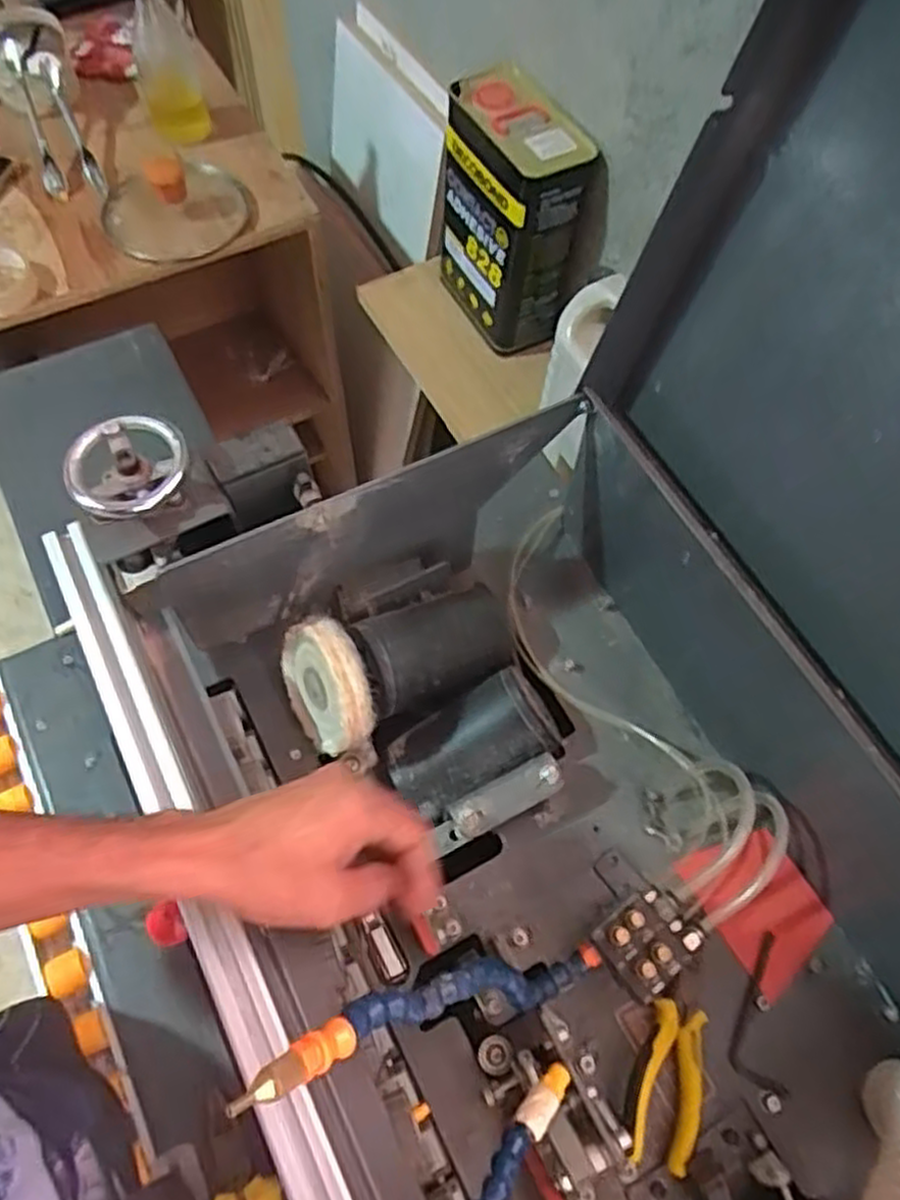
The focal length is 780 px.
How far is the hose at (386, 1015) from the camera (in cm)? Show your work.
Edge pixels: (258, 1073), (597, 949)
True span ~ 19.5 cm
Apparent span = sqrt((597 - 258)**2 + (1073 - 949)**2) = 361 px
Depth = focal length * true span / apparent span = 780 * 19.5 / 361 = 42.1 cm
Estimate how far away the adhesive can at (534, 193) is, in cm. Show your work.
Edge pixels: (514, 66), (505, 356)
True span ~ 32.9 cm
Apparent span = sqrt((514 - 505)**2 + (356 - 66)**2) = 290 px
Depth = focal length * true span / apparent span = 780 * 32.9 / 290 = 88.5 cm
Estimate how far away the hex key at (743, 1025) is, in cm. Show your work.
Edge pixels: (764, 934), (778, 1104)
True span ~ 12.3 cm
Apparent span = sqrt((778 - 764)**2 + (1104 - 934)**2) = 171 px
Depth = focal length * true span / apparent span = 780 * 12.3 / 171 = 56.1 cm
